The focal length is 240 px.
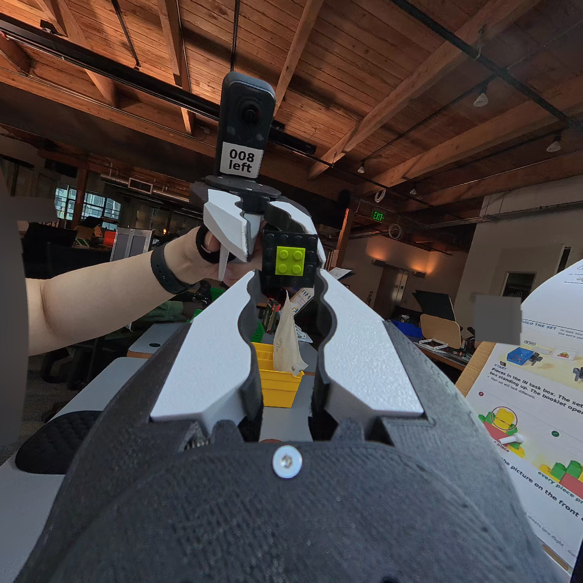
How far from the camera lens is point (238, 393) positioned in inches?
2.70

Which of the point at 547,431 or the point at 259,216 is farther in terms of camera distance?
the point at 547,431

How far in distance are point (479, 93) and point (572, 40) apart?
70.0cm

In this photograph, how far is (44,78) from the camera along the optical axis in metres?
3.972

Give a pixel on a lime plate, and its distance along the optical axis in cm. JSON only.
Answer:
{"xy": [290, 260], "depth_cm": 14.0}

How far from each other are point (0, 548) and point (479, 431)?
1.540 feet

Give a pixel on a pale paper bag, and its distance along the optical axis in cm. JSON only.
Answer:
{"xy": [285, 343], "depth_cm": 69.0}

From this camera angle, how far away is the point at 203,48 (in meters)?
2.915

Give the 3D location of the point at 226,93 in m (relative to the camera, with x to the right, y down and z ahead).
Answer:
(-0.053, -0.160, 0.198)

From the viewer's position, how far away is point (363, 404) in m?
0.065

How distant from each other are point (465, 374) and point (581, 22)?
326.2 cm

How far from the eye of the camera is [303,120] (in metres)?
3.823

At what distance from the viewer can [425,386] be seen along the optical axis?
0.069 metres

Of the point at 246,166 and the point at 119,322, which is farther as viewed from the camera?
the point at 119,322

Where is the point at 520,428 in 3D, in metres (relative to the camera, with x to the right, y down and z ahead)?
(0.290, 0.174, 0.310)

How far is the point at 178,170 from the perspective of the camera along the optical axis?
476.2cm

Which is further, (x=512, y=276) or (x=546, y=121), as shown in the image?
(x=512, y=276)

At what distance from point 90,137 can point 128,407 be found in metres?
6.105

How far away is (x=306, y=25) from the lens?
2.128 m
